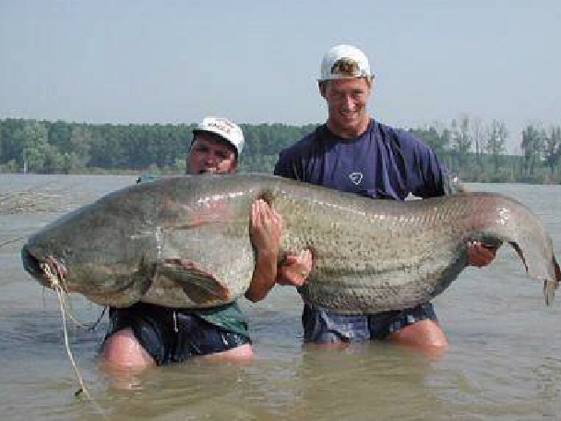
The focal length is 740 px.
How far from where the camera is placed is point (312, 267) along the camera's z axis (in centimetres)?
456

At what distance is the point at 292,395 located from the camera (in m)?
4.01

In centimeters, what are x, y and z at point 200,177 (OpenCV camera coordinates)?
(-48, -20, 444)

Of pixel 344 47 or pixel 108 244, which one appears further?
pixel 344 47

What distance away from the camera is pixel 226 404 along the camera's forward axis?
12.5ft

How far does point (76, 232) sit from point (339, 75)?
6.63 feet

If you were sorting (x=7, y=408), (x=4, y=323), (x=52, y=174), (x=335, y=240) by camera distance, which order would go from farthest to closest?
(x=52, y=174) > (x=4, y=323) > (x=335, y=240) > (x=7, y=408)

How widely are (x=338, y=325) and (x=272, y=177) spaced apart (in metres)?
1.38

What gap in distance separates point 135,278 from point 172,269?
21cm

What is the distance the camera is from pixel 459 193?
4907 millimetres

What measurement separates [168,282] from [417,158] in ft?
6.58

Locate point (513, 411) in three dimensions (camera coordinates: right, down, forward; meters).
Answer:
(1.17, 1.01, 3.74)

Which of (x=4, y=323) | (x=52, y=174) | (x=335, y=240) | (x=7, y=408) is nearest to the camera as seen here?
(x=7, y=408)

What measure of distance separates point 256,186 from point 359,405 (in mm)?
1422

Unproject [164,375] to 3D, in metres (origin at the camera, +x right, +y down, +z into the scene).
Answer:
(-0.68, 0.97, 4.38)

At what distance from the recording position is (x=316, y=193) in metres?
4.56

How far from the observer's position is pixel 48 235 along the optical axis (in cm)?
401

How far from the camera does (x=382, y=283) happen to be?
4.72m

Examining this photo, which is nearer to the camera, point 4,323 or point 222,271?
point 222,271

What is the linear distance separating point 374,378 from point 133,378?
4.61ft

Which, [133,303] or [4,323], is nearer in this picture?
[133,303]

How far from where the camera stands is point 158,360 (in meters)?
4.66

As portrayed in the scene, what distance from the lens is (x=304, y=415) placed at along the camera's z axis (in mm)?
3649
